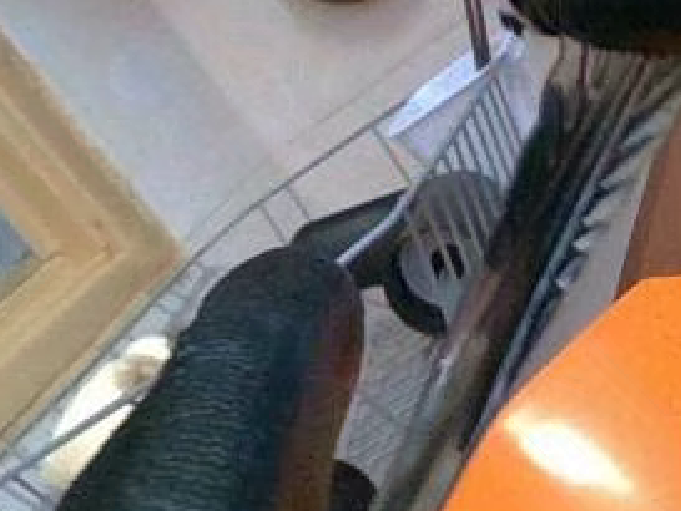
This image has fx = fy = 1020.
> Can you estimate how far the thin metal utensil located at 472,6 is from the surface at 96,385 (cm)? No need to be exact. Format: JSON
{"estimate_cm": 28}
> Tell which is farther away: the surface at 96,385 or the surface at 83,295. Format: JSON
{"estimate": "surface at 83,295"}
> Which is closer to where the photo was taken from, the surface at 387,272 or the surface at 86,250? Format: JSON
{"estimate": "surface at 387,272"}
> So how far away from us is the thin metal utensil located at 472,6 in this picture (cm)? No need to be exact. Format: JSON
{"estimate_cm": 55}
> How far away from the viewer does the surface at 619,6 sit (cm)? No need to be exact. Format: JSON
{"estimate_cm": 8}
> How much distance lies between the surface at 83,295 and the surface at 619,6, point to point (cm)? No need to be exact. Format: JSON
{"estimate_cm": 65}
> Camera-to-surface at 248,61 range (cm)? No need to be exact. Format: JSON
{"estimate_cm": 84}
